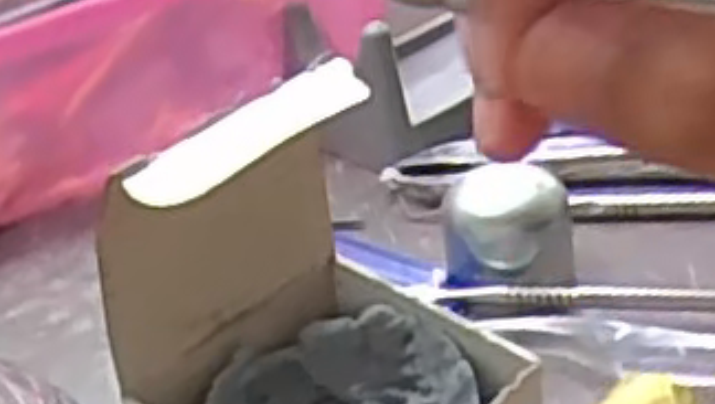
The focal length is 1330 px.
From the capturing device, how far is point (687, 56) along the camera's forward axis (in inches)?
6.81

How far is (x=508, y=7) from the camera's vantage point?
0.179 metres

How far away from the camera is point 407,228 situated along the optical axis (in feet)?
1.159

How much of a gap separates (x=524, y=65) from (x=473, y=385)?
8.1 centimetres

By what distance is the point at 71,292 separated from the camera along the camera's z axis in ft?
1.136

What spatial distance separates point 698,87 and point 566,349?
128 mm

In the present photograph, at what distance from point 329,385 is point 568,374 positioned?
56 mm

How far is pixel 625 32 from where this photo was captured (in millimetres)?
178

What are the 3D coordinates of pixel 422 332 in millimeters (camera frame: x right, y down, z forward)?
(12, 25, 254)

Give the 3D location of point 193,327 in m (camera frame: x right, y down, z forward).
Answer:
(-0.030, 0.023, 0.248)

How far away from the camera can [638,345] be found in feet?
0.923

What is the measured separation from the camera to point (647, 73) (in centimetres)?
17.4

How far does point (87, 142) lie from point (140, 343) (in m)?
0.171

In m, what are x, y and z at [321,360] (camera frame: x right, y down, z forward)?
(-0.007, 0.031, 0.264)

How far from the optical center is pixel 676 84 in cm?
17.1

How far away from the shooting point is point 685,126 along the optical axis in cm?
17.1
